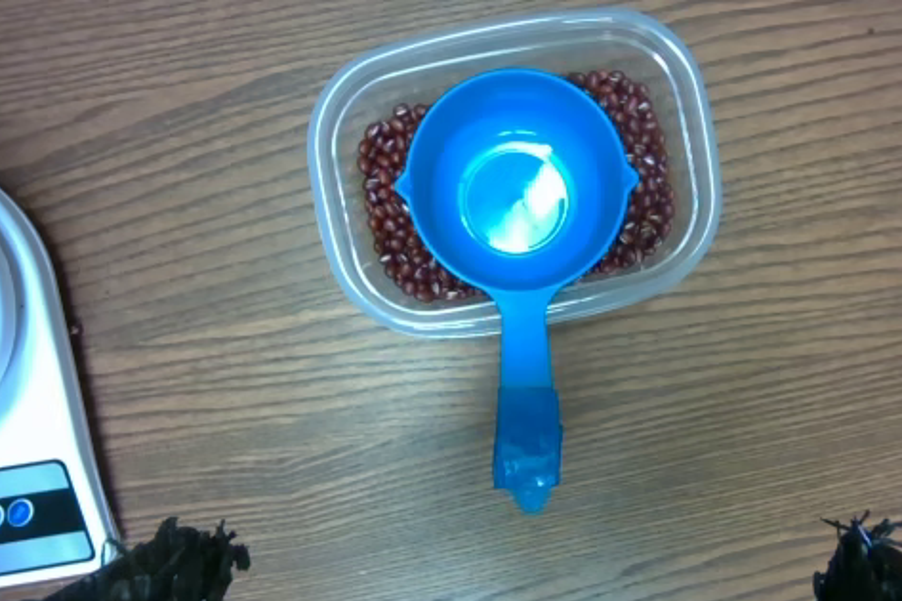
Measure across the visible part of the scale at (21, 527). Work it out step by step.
Actual size: about 18.4 cm
Edge pixels: (20, 210), (20, 582)
Size in pixels = 582 - 210 = 372 px
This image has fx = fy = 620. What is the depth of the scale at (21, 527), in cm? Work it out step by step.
Depth = focal length * actual size / size in pixels = 620 * 18.4 / 372 = 30.7 cm
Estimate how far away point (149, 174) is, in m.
0.306
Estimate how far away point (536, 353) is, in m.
0.243
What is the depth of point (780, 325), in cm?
32.3
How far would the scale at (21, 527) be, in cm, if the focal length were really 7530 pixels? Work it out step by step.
Depth = focal length * actual size / size in pixels = 7530 * 18.4 / 372 = 372.5 cm
